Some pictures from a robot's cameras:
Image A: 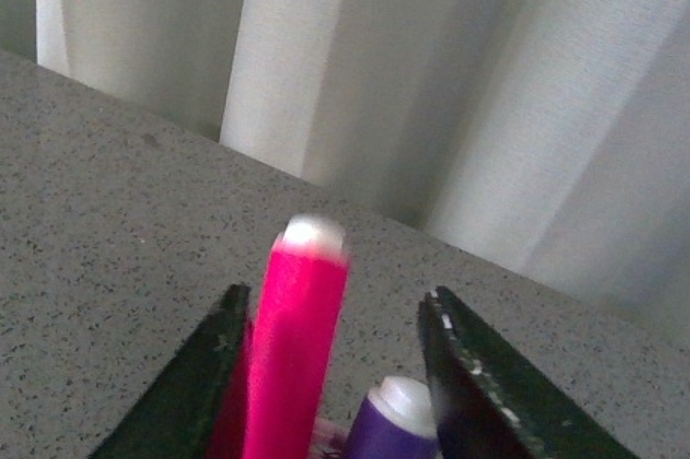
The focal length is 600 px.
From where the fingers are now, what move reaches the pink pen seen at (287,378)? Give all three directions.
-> Left 6 mm; down 13 mm; back 5 mm.
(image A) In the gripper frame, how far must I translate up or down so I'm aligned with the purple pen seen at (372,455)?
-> Down 19 mm.
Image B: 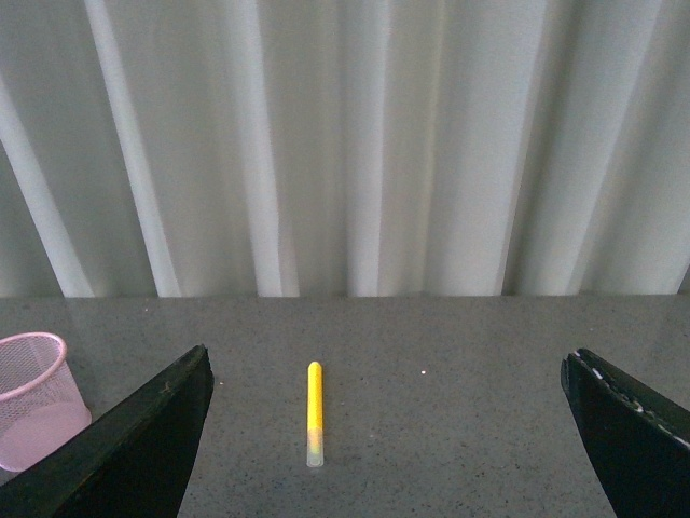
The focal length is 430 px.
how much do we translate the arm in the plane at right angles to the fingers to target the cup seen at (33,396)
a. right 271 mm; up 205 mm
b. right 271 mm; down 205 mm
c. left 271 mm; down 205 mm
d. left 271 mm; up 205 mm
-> c. left 271 mm; down 205 mm
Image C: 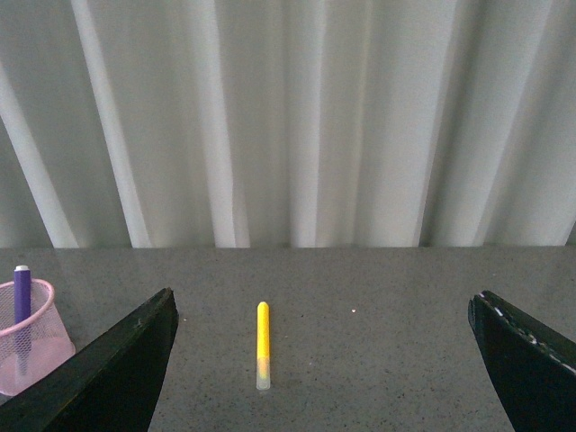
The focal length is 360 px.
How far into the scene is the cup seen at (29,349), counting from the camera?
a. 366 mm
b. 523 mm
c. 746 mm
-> a. 366 mm
